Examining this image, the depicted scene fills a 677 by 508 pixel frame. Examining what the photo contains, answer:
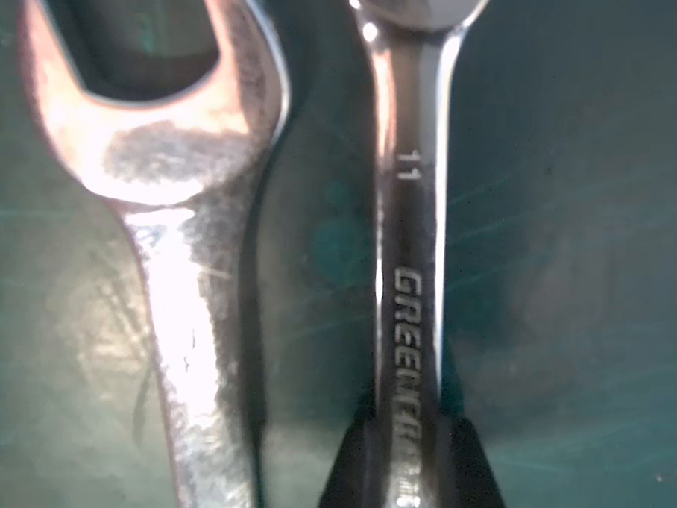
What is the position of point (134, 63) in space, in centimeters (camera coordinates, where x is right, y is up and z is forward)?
(-2.8, 2.5, 7.0)

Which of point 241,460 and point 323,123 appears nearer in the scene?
point 323,123

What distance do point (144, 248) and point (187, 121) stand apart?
0.066 feet

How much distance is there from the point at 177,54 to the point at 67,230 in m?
0.03

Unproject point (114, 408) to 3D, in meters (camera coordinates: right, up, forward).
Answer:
(-0.038, -0.024, 0.094)

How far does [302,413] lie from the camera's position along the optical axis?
9.4 centimetres

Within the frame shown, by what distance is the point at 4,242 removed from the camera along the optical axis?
0.268ft

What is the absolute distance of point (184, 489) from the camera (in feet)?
0.32

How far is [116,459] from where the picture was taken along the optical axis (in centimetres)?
9.9

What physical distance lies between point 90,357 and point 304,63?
0.191ft

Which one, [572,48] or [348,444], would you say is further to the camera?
[348,444]

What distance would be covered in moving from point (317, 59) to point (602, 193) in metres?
0.05

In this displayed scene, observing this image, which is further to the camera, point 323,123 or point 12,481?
point 12,481

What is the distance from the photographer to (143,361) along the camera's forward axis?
90mm

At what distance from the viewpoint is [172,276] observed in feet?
0.27

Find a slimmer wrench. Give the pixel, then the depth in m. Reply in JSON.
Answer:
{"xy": [411, 228], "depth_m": 0.078}

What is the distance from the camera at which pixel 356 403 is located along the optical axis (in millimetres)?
94

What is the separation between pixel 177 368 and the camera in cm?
8.8
